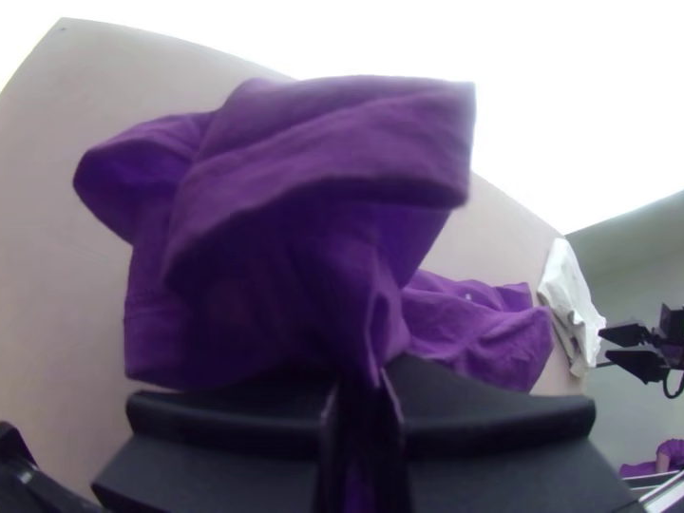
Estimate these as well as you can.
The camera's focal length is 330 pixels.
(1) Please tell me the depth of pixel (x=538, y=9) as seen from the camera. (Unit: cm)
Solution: 32.6
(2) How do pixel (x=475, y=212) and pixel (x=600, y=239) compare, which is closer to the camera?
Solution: pixel (x=475, y=212)
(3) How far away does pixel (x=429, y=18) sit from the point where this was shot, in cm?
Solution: 38.5
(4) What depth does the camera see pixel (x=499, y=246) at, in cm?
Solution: 53.5
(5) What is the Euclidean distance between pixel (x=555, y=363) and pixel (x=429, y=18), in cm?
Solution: 69.4
